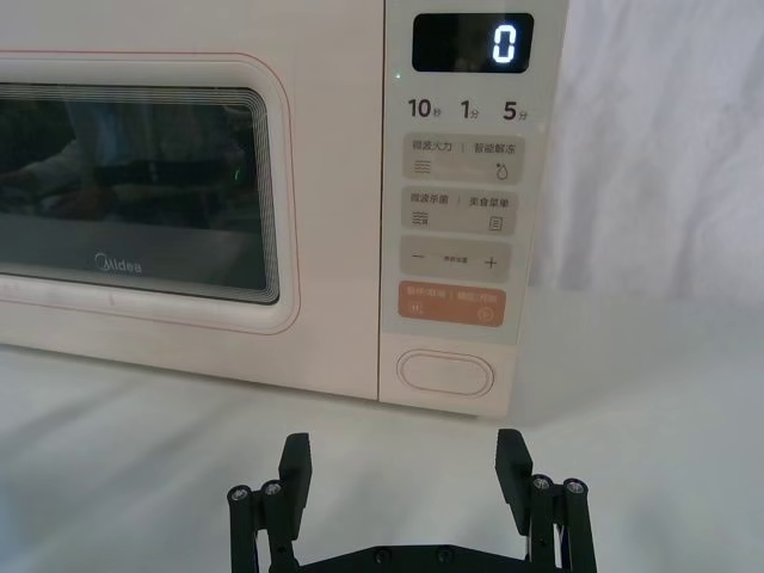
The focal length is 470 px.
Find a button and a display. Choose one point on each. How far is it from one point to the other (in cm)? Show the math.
Button: pixel (427, 370), depth ≈ 27.8 cm
Display: pixel (451, 42), depth ≈ 20.7 cm
Offset in the image plane ≈ 15.7 cm
Depth offset = 27.8 - 20.7 = 7.1 cm
Total distance = sqrt(offset in the image plane^2 + depth offset^2) = sqrt(15.7^2 + 7.1^2) = 17.2 cm
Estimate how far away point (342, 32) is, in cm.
21.5
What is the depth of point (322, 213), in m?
0.25
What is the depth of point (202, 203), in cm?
27.4
